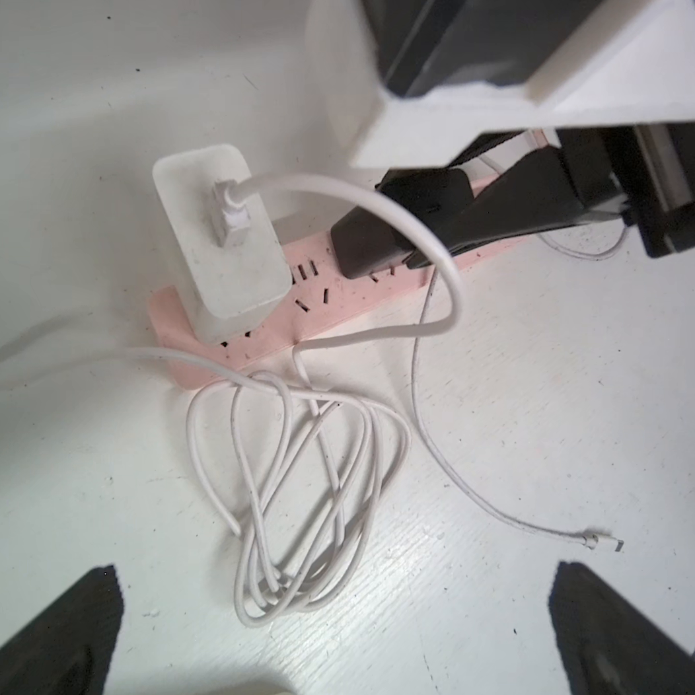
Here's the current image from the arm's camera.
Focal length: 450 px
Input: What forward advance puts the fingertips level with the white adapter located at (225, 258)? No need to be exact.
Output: That'd be 8 cm.
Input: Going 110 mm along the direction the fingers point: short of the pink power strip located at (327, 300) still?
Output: yes
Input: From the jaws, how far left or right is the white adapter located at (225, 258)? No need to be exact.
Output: Approximately 4 cm left.
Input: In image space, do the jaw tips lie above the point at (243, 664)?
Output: Yes.
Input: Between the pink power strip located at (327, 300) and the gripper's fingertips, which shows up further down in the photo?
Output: The gripper's fingertips are further down in the photo.
